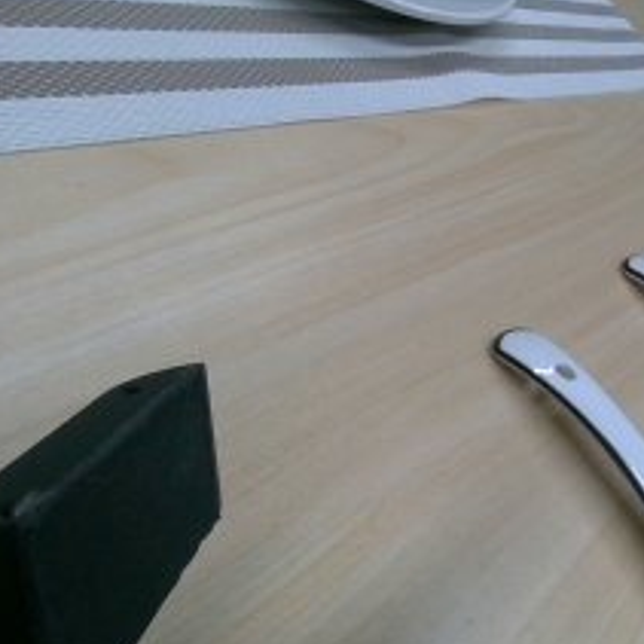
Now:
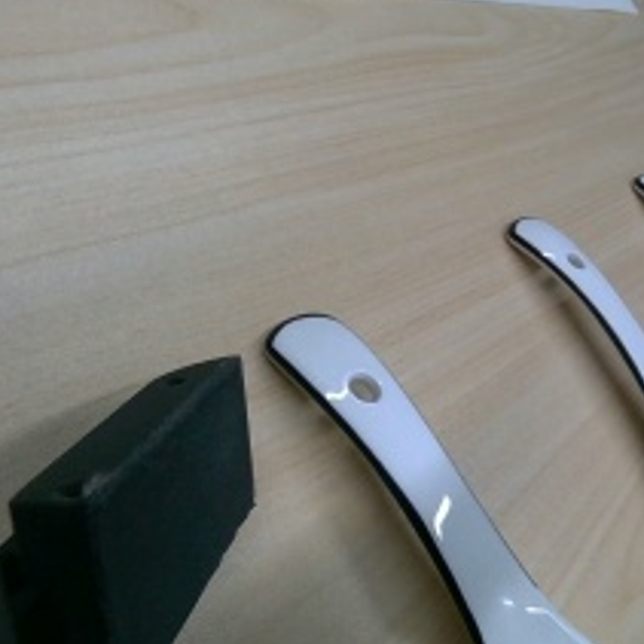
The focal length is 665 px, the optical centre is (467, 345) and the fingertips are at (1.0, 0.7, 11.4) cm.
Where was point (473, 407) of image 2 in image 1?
[624, 392]
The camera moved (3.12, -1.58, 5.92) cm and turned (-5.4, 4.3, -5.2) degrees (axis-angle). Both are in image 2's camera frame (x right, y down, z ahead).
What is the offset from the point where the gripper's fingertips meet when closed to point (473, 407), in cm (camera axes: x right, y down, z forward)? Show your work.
Same point in image 1: (624, 392)
Lens distortion: small
Without the rotation = (624, 392) rotated by (5.4, -4.3, 5.2) degrees = (570, 341)
Parallax in x = 570 - 473 = 97 px
Pixels from centre = 570 - 467 = 103 px
Depth = (focal length * move right - pixels from centre * move ahead) / parallax = (665 * 3.12 - 103 * 5.92) / 97 = (2074.8 - 609.76) / 97 = 1465.04 / 97 = 15.1 cm
Right of the camera = (x - centre x) * depth / focal length = (473 - 467) * 15.1 / 665 = 0.1 cm
Down from the camera = (y - centre y) * depth / focal length = (407 - 345) * 15.1 / 665 = 1.4 cm
From the fingertips = (right, down, depth) - fingertips = (0.1, 1.4, 15.1) - (1.0, 0.7, 11.4) = (-0.9, 0.7, 3.7) cm
Between the fingers? no
